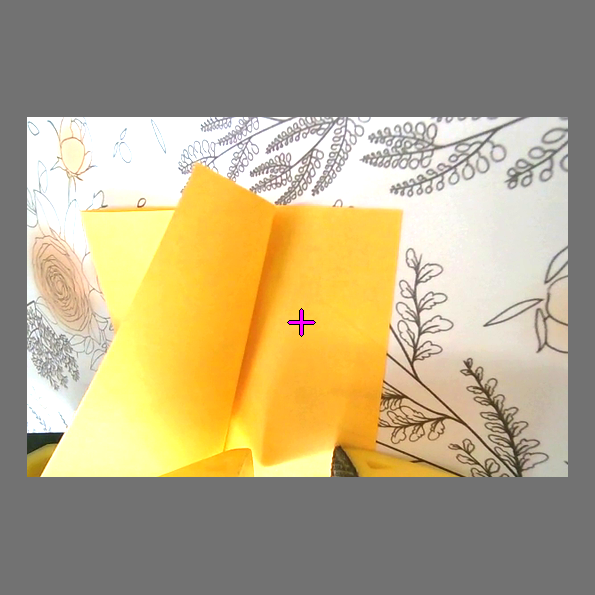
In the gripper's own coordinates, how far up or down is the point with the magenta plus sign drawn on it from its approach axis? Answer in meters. 0.039 up
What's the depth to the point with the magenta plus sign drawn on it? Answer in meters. 0.080
